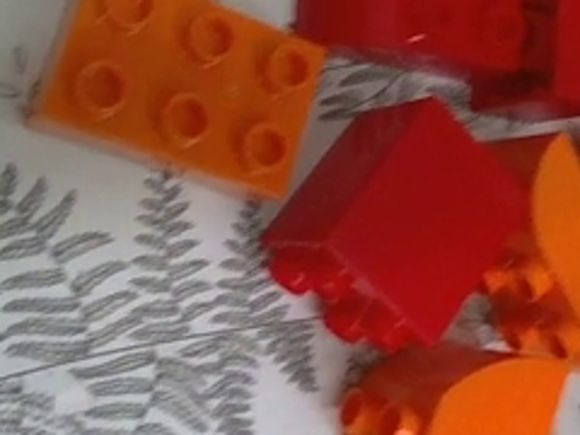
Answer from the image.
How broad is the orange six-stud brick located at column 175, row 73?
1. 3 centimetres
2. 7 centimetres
1. 3 centimetres
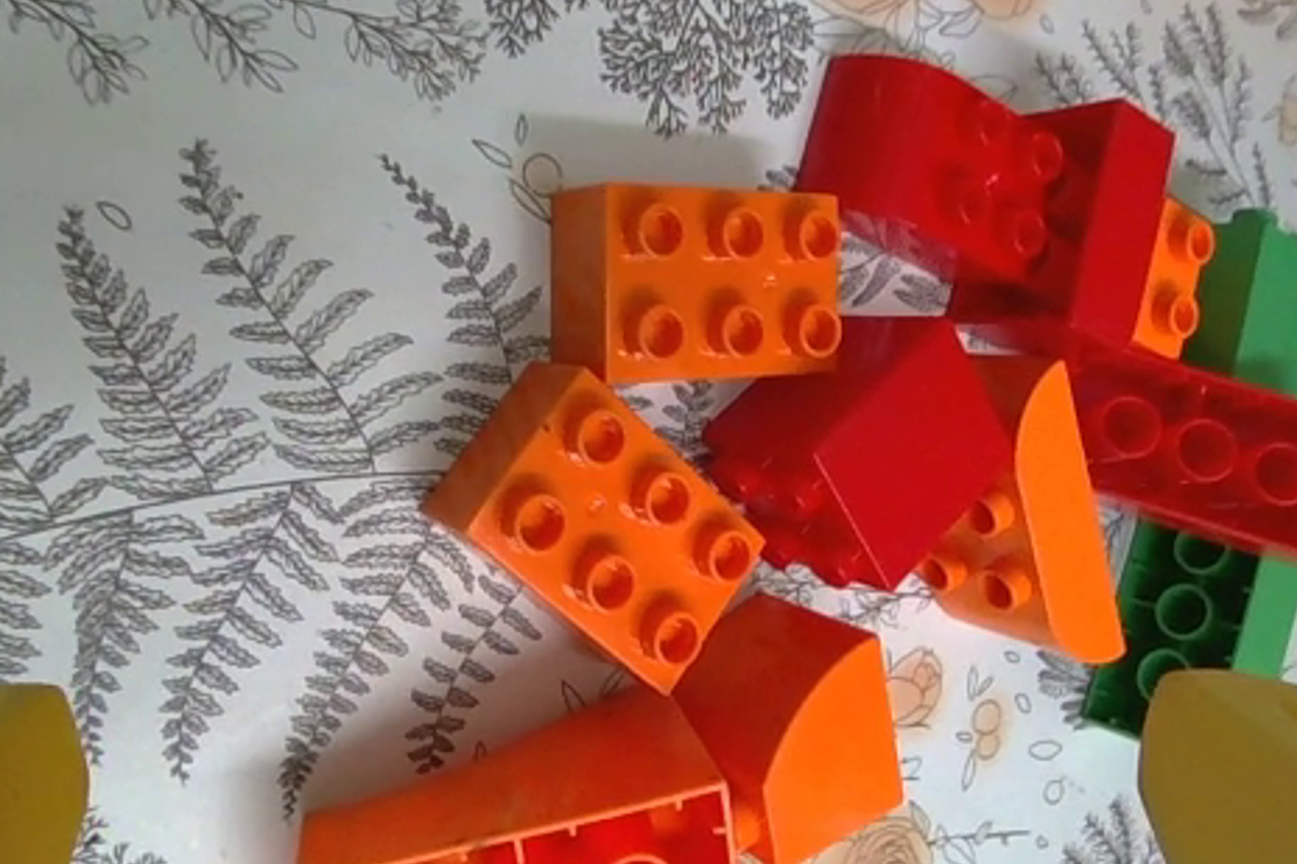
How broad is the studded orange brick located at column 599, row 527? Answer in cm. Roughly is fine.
3 centimetres.
